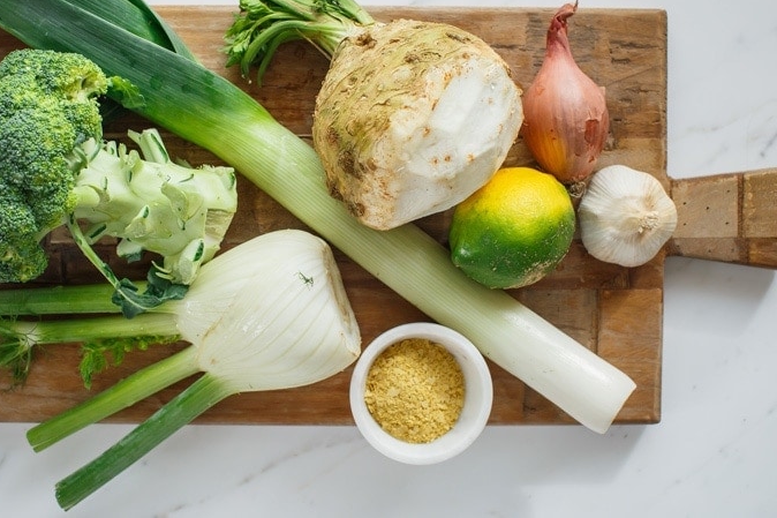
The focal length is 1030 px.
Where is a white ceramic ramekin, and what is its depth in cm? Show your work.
Location: (467, 414)
Opposite edges: (368, 442), (481, 354)
Size in pixels = √((481 - 368)² + (442 - 354)²) = 143 px
Actual size ≈ 7.7 cm
Depth = focal length × actual size / size in pixels = 1030 × 7.7 / 143 = 55.5 cm
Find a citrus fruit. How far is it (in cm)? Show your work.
Location: (512, 229)
Opposite edges: (460, 268), (565, 188)
Size in pixels = √((565 - 460)² + (268 - 188)²) = 132 px
Actual size ≈ 6.8 cm
Depth = focal length × actual size / size in pixels = 1030 × 6.8 / 132 = 53.1 cm
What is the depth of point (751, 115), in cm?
62.1
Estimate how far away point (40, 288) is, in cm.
58.3
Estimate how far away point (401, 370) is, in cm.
56.0
